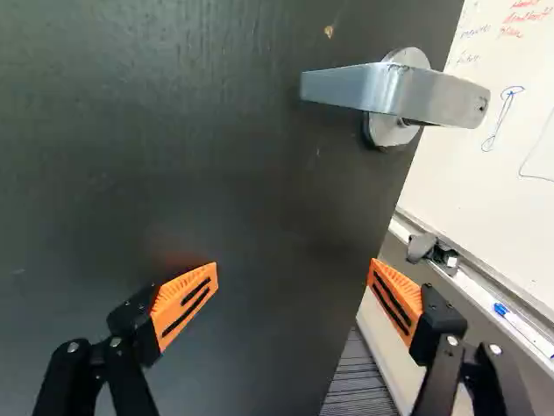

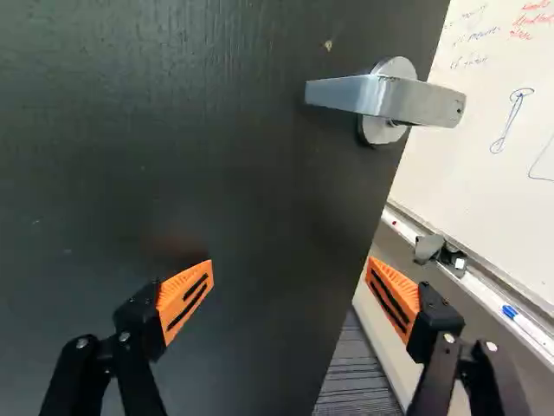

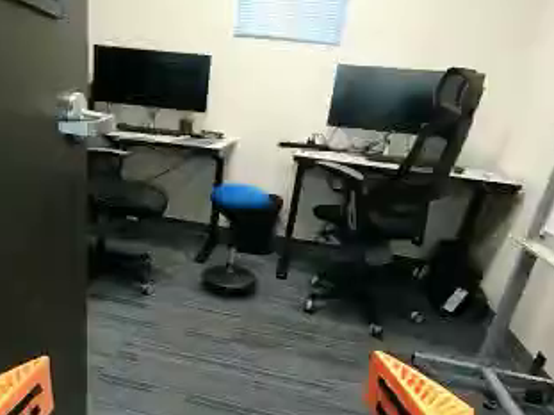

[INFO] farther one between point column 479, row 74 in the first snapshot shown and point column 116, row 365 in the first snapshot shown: point column 479, row 74 in the first snapshot shown
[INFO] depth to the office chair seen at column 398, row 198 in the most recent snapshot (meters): 2.16
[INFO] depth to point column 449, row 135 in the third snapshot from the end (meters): 0.60
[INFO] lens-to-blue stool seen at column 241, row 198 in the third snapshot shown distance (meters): 2.20
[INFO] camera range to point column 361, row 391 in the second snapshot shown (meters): 0.84
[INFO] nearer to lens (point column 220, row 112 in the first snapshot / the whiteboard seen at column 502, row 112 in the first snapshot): point column 220, row 112 in the first snapshot
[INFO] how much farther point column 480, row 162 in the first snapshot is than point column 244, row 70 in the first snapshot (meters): 0.37
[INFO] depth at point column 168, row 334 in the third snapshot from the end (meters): 0.12
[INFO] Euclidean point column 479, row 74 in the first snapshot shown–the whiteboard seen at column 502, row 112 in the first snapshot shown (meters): 0.14
